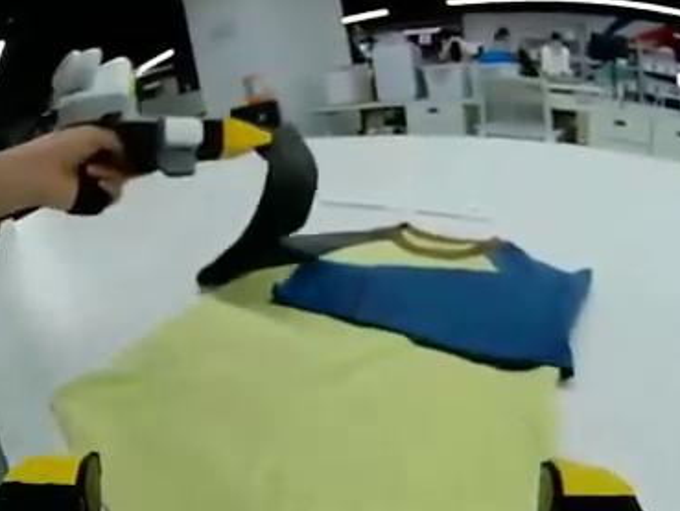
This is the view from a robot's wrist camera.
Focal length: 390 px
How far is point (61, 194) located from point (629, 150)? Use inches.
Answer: approx 95.8 in
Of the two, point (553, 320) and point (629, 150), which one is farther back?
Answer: Point (629, 150) sits farther back.
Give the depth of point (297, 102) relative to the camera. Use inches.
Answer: Roughly 119.0 in from the viewpoint.
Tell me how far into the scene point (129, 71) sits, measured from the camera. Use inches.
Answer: Maybe 10.7 in.
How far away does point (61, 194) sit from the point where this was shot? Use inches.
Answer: 9.4 in.
